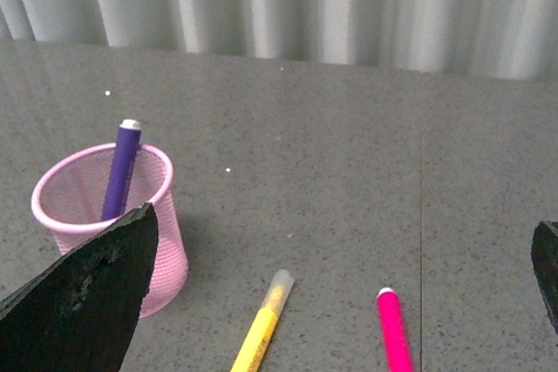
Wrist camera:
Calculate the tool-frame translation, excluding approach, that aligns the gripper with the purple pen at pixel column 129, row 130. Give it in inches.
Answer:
5.0 in to the left / 3.5 in down
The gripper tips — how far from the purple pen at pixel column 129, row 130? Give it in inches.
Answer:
9.7 in
